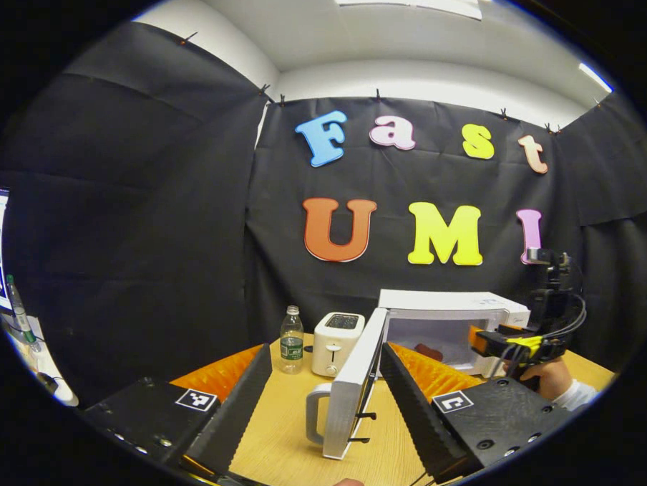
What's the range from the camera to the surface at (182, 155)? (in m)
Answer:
0.669 meters
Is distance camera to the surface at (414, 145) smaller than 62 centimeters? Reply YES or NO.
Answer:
NO
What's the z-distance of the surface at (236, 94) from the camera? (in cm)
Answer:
83.0 centimeters
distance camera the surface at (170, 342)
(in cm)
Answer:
61.8 centimeters
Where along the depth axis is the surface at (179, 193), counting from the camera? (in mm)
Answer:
683 millimeters
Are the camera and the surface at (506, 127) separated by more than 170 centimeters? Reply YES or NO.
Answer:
NO
